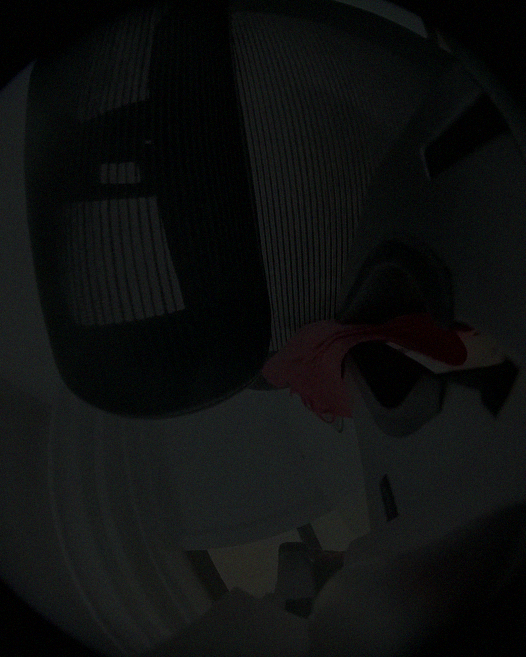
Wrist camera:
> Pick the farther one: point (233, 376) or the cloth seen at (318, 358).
cloth seen at (318, 358)
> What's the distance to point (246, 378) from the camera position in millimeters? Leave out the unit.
79
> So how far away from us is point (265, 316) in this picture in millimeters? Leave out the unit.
98
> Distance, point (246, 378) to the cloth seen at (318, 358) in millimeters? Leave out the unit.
58
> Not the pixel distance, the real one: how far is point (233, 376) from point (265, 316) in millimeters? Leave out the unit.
42
